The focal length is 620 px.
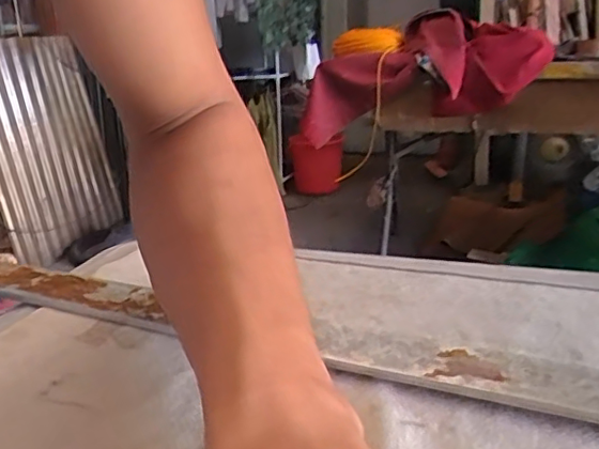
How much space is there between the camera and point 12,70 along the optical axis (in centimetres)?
244.8

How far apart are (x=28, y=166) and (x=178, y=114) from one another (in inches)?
96.00

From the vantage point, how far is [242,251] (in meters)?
0.25

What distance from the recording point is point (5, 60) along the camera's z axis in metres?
2.41

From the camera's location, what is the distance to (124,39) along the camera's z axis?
0.27 meters

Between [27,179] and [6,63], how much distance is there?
464 millimetres

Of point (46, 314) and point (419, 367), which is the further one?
point (46, 314)

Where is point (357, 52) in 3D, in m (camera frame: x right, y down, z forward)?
(0.180, -0.532, 1.912)

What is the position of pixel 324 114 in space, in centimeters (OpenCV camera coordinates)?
(7.8, -34.5, 194.0)

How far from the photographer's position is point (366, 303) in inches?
14.27

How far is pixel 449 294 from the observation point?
0.37m

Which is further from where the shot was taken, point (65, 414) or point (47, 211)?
point (47, 211)

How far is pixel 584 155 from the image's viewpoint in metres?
2.59

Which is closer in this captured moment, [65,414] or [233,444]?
[233,444]

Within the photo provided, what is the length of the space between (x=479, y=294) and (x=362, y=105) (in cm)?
157.3

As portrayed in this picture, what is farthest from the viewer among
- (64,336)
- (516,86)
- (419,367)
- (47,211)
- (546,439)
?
(47,211)

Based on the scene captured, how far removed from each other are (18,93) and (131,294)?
2436 millimetres

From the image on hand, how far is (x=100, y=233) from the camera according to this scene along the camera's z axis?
2.82m

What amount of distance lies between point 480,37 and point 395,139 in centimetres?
58.9

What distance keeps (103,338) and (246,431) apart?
0.18 metres

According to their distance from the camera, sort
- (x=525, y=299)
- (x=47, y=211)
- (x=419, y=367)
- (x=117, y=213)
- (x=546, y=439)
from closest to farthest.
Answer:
(x=546, y=439)
(x=419, y=367)
(x=525, y=299)
(x=47, y=211)
(x=117, y=213)

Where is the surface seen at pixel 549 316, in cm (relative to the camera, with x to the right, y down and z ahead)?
(13.4, 5.0, 33.8)

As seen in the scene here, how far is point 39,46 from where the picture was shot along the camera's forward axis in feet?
8.72
